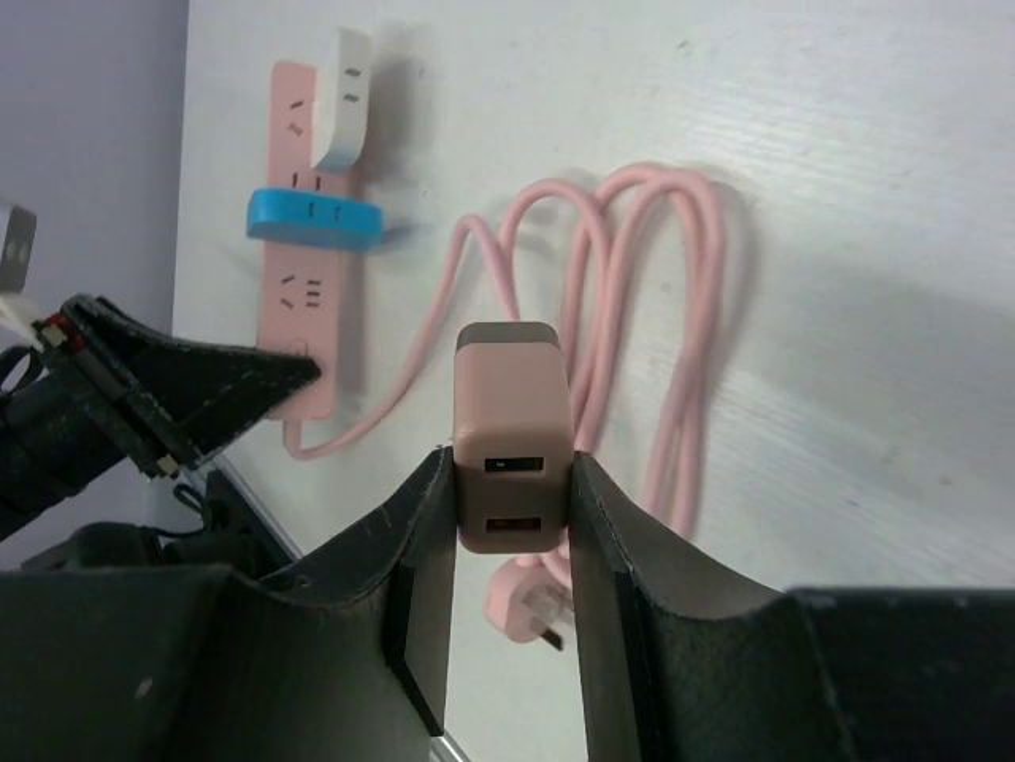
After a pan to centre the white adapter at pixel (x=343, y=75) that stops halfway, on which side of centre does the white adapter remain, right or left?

left

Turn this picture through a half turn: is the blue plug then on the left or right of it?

right

